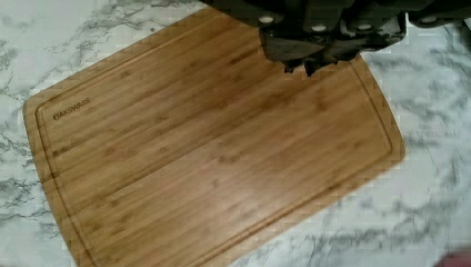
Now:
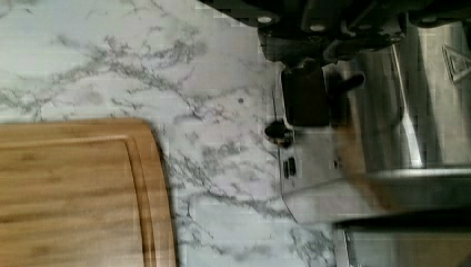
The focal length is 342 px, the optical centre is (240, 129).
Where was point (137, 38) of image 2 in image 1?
out of view
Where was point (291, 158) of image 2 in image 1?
out of view
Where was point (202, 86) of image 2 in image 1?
out of view
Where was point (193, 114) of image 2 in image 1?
out of view
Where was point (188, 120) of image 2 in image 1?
out of view
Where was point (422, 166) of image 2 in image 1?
out of view
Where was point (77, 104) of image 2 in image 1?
out of view
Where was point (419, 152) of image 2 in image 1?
out of view
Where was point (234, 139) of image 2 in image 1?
out of view
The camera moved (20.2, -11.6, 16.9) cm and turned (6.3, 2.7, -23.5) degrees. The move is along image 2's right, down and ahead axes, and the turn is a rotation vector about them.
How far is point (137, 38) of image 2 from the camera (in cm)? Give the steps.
Match in image 1: out of view, so can't triangulate
Estimated depth ≈ 36.1 cm
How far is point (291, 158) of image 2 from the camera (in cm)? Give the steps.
Match in image 1: out of view, so can't triangulate
Estimated depth ≈ 28.6 cm
